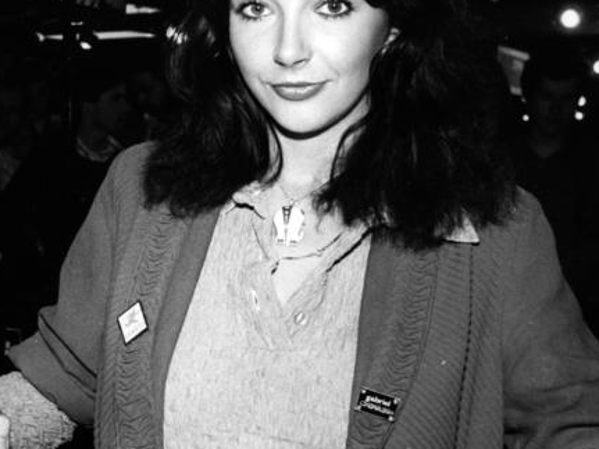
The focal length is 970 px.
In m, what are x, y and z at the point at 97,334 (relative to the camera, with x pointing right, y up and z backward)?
(-0.30, -0.16, -1.41)

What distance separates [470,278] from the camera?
1285 millimetres

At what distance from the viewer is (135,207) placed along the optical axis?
4.84 feet

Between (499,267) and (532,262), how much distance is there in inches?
1.8

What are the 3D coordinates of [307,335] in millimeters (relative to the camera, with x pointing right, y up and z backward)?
(11, -152, -1330)

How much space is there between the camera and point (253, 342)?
134 cm

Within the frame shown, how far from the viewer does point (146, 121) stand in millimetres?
5693

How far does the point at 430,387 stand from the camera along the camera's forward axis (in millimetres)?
1248

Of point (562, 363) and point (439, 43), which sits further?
point (439, 43)

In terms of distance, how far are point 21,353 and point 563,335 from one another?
2.47 feet

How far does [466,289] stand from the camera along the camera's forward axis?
1.28 metres

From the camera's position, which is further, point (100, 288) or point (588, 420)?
point (100, 288)

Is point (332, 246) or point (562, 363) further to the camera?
point (332, 246)

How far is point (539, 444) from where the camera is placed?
1.19 meters

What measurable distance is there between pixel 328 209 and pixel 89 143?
414 cm

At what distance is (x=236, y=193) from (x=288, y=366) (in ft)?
0.99

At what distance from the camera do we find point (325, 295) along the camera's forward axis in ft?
4.47

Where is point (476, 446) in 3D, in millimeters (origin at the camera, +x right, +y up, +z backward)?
(224, -283, -1257)

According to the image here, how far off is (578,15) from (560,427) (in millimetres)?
7682

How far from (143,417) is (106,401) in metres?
0.07

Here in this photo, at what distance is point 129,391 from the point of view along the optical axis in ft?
4.36
